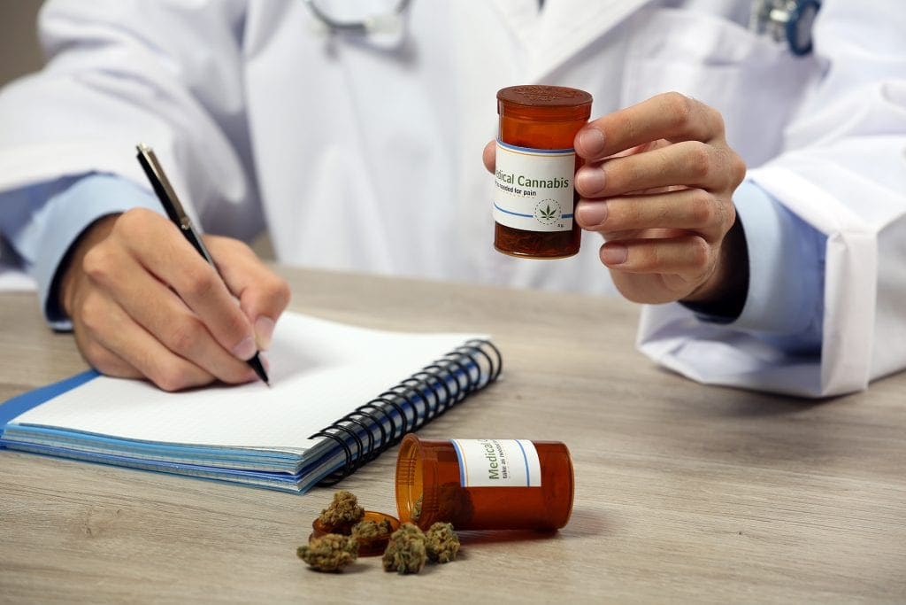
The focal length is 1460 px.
### Any idea how wide the amber pill bottle at column 485, row 483 is?
roughly 0.032 meters

### Figure out the length of the amber pill bottle at column 485, row 483.
roughly 0.065 meters

### What is the depth value of the pen at column 181, row 221?
roughly 0.658 meters

### Is the amber pill bottle at column 485, row 483 farther from the camera than the blue dress shirt cuff at column 781, row 269, or is it the other way around?
the blue dress shirt cuff

### How far are the notebook spiral binding at column 411, row 405 and the pen at column 181, row 221 from each other?
roughly 0.136 meters

